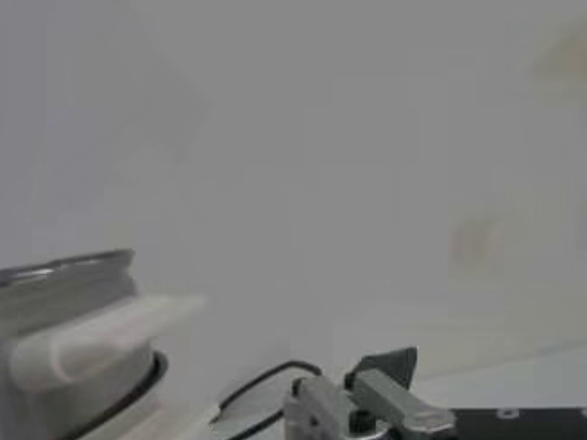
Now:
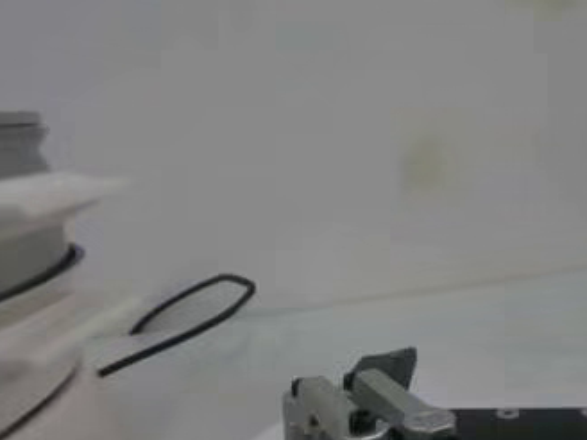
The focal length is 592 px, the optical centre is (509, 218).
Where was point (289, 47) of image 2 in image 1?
[343, 142]
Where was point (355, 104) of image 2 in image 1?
[407, 190]
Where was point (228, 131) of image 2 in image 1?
[291, 225]
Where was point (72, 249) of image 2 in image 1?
[157, 359]
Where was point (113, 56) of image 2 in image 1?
[187, 165]
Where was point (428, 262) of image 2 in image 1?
[486, 336]
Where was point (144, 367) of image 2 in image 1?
out of view
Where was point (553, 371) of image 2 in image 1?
out of view
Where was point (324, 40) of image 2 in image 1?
[375, 133]
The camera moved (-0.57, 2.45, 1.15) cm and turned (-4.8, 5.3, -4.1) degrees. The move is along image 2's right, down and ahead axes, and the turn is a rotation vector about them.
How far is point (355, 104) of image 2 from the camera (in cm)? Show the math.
Same point in image 1: (407, 190)
Lens distortion: small
Corrected for the turn = (407, 190) rotated by (4.8, -5.3, 4.1) degrees = (353, 129)
Disparity in y = 129 - 104 = 25 px
Pixels from centre = 129 - 218 = -89 px
Depth = (focal length * move down - pixels from centre * move ahead) / disparity = (592 * 2.45 - (-89) * 1.15) / 25 = (1450.4 - (-102.35)) / 25 = 1552.75 / 25 = 62.1 cm
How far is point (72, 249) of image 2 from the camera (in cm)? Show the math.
Same point in image 1: (157, 359)
Lens distortion: too large to triangulate
Depth ≈ 33.6 cm
